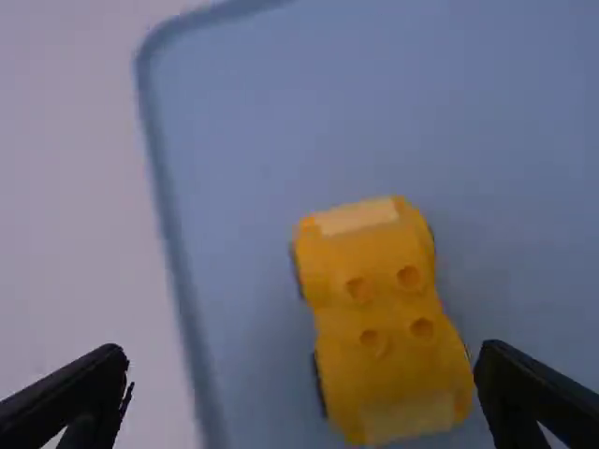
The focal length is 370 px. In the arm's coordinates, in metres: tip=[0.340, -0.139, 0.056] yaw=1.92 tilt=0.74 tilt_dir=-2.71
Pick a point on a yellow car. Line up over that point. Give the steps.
Yellow car: at (384, 319)
Going straight down, the gripper lands at: (317, 350)
Gap right in the image ≈ 0.025 m
Gap up in the image ≈ 0.012 m
Image right, in the arm's axes = (cos(yaw), sin(yaw)) = (cos(1.92), sin(1.92)) = (-0.342, 0.940)
Image up, in the arm's axes = (-sin(yaw), cos(yaw)) = (-0.940, -0.342)
Move = gap right × image right + gap up × image up = 0.025 × (-0.342, 0.940) + 0.012 × (-0.940, -0.342) = (-0.020, 0.019) m
New position = tip + move = (0.340, -0.139) + (-0.020, 0.019) = (0.320, -0.120) m
Length of the move = √((-0.020)² + 0.019²) = 0.028 m
Lined up before the move (within 0.02 m)? 0.028 ≥ 0.02, so no
